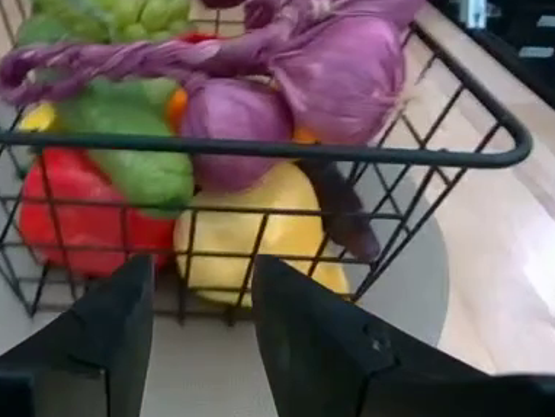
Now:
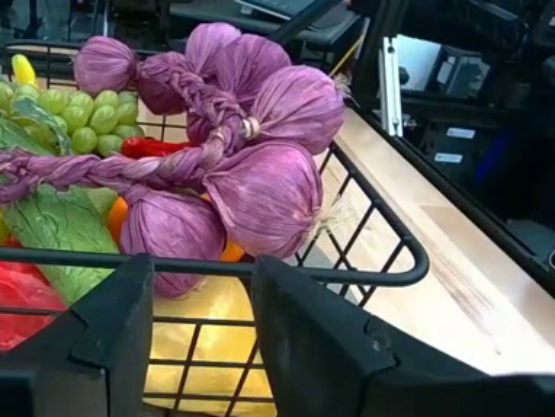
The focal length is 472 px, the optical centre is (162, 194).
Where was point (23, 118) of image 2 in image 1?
[72, 15]
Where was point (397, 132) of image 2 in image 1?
[478, 24]
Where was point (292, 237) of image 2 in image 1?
[372, 119]
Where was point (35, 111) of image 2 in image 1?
[83, 5]
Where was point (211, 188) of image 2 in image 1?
[278, 71]
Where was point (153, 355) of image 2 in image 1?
[216, 251]
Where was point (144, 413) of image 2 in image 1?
[207, 309]
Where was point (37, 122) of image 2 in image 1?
[86, 19]
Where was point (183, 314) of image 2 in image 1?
[250, 204]
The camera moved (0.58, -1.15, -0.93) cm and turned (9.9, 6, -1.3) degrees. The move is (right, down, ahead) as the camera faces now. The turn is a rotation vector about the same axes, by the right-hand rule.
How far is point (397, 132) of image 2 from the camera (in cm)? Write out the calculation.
Same point in image 1: (478, 24)
Lens distortion: small
With the camera's turn undone = (478, 24) rotated by (-9.9, -6, 1.3) degrees = (402, 125)
Disparity in y = 125 - 132 = -7 px, too small to triangulate
Depth by eye ≈ 63.2 cm
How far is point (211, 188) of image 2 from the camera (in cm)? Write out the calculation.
Same point in image 1: (278, 71)
Lens distortion: small
With the camera's turn undone = (278, 71) rotated by (-9.9, -6, 1.3) degrees = (226, 159)
Disparity in y = 159 - 188 = -29 px
Pixels from centre = 159 - 194 = -35 px
Depth = (focal length · move down - pixels from centre · move ahead) / disparity = (472 · (-1.15) - (-35) · (-0.93)) / (-29) = (-542.8 - 32.55) / (-29) = -575.35 / (-29) = 19.8 cm
